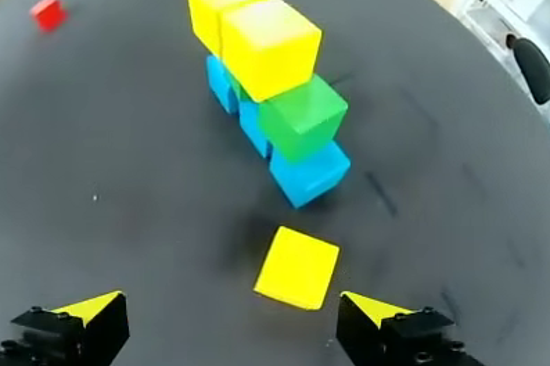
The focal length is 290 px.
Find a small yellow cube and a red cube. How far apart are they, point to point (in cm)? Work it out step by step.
Small yellow cube: at (299, 262), depth ≈ 12.5 cm
Red cube: at (47, 13), depth ≈ 22.3 cm
Gap in the image plane ≈ 33.2 cm
Depth gap = 22.3 - 12.5 = 9.8 cm
Straight-line distance = √(gap in the image plane² + depth gap²) = √(33.2² + 9.8²) = 34.6 cm
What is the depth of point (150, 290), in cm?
14.9
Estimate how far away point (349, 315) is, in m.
0.09
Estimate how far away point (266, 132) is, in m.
0.14
